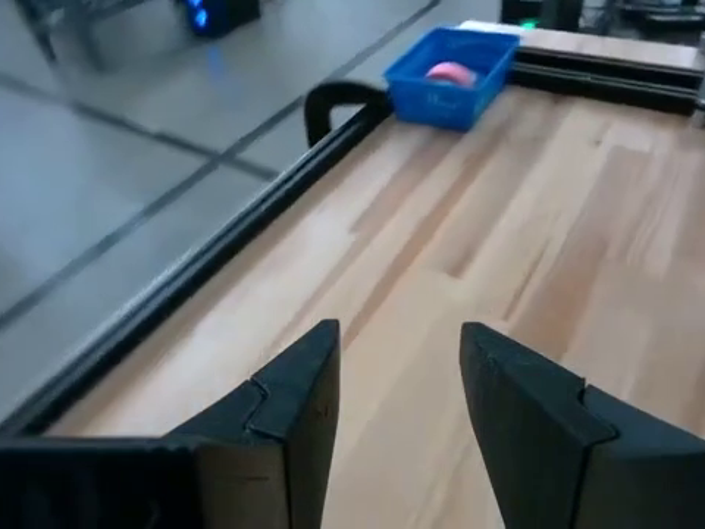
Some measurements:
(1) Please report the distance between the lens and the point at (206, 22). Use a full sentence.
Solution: The range from the camera to the point at (206, 22) is 3.35 metres.
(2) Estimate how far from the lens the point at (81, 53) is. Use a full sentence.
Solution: From the viewpoint of this photo, the point at (81, 53) is 3.27 metres away.
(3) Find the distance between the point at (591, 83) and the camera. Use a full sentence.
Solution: In camera coordinates, the point at (591, 83) has a depth of 0.56 metres.
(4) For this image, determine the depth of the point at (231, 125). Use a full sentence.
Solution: From where the picture was taken, the point at (231, 125) is about 2.46 metres away.
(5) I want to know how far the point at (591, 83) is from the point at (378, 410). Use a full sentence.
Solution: The distance separating the point at (591, 83) and the point at (378, 410) is roughly 0.48 metres.
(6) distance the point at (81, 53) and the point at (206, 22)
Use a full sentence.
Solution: The vector from the point at (81, 53) to the point at (206, 22) has a length of 0.88 metres.
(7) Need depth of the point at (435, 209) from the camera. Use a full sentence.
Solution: In this image, the depth of the point at (435, 209) is roughly 0.45 metres.
